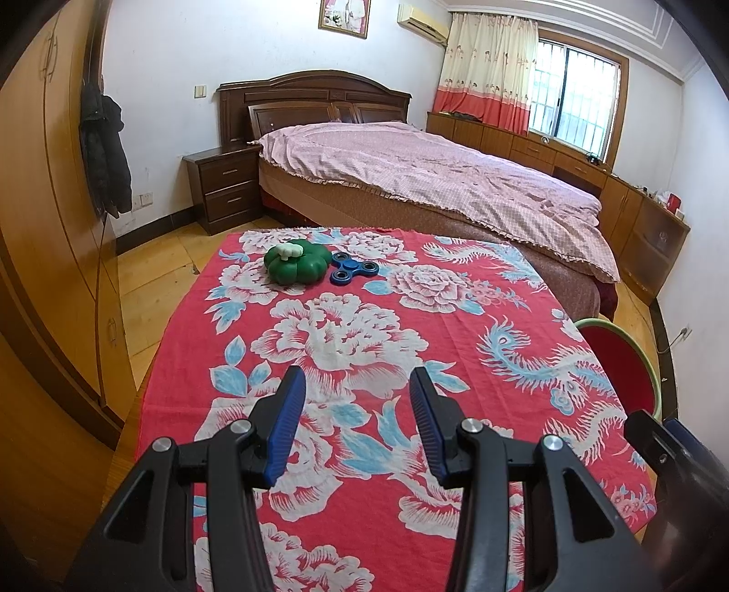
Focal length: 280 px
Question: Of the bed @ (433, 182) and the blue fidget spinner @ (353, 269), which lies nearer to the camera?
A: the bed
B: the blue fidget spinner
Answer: B

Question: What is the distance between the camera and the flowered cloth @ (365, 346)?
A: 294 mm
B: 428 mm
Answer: A

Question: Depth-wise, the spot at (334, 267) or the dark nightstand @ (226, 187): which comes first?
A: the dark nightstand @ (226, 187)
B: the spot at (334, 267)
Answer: B

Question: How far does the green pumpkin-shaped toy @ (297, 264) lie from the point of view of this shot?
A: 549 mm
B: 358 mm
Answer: B

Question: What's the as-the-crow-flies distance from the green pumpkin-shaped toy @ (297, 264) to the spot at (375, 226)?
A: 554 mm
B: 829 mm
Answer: B

